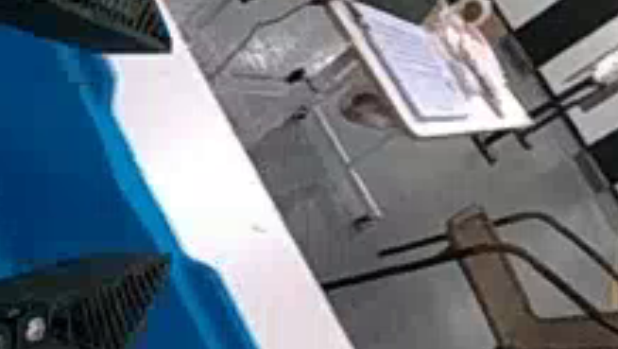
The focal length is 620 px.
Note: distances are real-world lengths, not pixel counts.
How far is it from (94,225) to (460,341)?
2.366 metres

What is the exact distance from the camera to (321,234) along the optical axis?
2058 mm

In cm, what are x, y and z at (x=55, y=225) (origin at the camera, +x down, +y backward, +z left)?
(2.0, -25.8, 10.0)

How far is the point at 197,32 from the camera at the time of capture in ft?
4.189

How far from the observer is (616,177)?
8.638 m

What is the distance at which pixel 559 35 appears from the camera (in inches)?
331.50

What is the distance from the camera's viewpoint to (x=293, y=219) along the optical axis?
6.459 ft

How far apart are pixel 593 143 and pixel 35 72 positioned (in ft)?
30.927

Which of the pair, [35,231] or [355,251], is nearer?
[35,231]

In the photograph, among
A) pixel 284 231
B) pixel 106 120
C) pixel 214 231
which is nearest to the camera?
pixel 106 120

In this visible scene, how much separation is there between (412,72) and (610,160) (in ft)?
28.202

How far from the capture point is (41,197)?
261 mm

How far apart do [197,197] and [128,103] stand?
71mm

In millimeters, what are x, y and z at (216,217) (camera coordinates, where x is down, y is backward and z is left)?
(26, -394, 56)

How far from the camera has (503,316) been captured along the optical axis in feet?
5.482

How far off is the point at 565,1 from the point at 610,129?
6.418ft

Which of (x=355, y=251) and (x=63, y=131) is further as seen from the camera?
(x=355, y=251)

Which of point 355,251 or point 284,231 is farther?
point 355,251

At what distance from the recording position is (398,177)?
289.4 cm

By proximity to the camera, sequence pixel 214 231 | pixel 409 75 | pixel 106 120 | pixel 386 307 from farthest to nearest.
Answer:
pixel 386 307, pixel 409 75, pixel 214 231, pixel 106 120

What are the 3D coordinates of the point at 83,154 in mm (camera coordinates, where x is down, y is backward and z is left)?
(-8, -255, 89)

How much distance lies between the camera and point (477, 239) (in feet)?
5.788

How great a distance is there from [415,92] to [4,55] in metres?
0.874
